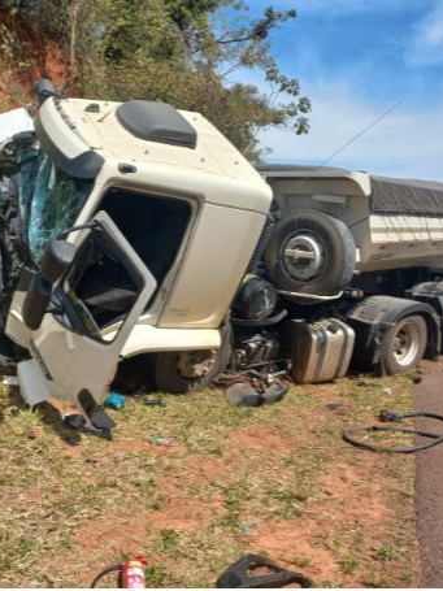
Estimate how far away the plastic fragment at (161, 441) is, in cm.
520.1
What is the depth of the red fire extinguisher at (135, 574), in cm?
326.6
